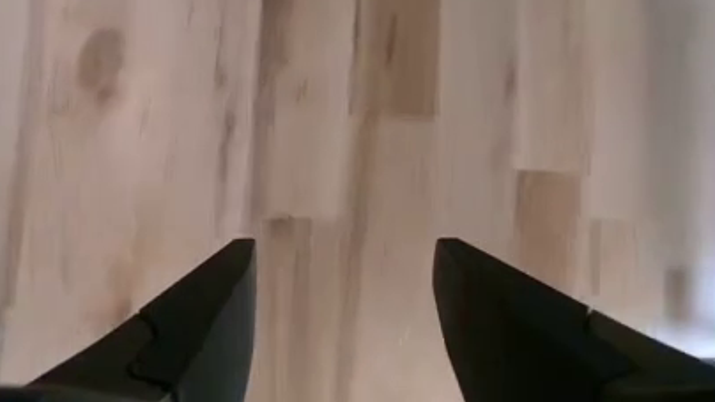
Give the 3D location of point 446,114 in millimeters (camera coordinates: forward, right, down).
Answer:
(281, 42, -42)

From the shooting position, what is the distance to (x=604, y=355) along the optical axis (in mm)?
67

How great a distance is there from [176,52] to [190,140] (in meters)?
0.039

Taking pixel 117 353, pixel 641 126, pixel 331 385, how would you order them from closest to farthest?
pixel 117 353, pixel 331 385, pixel 641 126

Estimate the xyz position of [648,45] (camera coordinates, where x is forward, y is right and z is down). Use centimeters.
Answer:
(32.3, 15.7, -8.5)

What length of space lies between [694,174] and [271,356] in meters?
0.247

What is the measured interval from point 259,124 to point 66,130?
0.080 metres

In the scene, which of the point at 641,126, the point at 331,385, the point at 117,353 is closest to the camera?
the point at 117,353

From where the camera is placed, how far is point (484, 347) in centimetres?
8.8

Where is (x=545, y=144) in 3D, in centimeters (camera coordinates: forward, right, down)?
(29.9, 9.4, -2.9)

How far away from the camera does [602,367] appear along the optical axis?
64 mm

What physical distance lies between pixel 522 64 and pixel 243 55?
14.2 cm

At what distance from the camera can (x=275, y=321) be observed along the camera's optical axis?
250 millimetres

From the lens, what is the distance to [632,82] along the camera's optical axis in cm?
31.9

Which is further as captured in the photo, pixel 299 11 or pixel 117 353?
pixel 299 11

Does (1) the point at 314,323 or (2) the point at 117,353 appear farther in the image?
(1) the point at 314,323

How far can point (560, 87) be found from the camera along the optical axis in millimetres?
303

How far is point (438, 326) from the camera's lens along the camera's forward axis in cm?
27.5

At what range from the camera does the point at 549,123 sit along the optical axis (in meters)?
0.300

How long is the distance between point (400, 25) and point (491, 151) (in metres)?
0.075

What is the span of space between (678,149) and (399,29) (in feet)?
0.560

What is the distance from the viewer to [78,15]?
225 mm

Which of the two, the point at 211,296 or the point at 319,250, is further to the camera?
the point at 319,250
